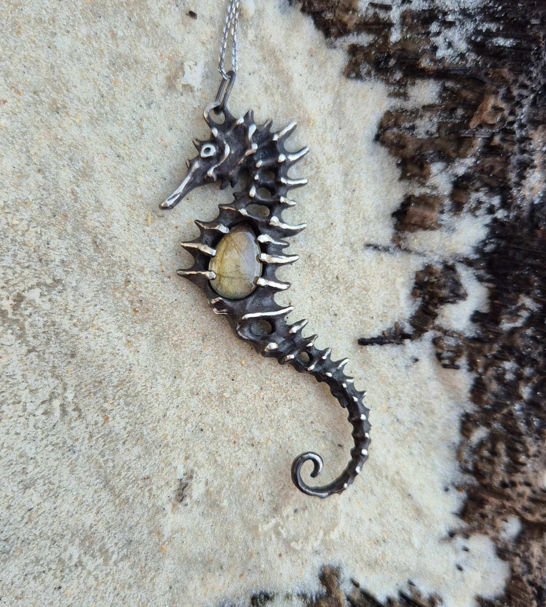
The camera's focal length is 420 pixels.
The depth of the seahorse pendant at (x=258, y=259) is 7.6 cm.
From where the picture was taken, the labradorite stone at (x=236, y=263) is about 7.6 cm away.
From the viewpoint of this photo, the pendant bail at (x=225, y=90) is 7.7 cm away.
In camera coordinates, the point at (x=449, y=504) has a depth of 8.4 cm.
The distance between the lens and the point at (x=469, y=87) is 7.7 cm.
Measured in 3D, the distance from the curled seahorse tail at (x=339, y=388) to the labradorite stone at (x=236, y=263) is 3.1 cm.
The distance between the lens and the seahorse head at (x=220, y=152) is 7.5 cm.
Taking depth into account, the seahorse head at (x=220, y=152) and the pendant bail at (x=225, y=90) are 1.2 cm apart.
